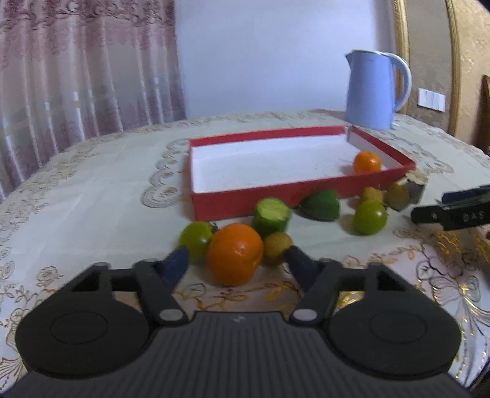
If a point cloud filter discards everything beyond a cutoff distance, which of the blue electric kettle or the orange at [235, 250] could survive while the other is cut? the orange
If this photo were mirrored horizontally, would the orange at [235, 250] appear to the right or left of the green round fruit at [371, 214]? right
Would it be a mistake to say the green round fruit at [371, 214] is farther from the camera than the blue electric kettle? yes
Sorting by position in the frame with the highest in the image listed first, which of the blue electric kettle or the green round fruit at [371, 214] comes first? the blue electric kettle
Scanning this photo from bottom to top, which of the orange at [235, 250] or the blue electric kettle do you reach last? the blue electric kettle
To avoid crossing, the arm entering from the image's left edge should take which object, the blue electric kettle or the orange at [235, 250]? the orange
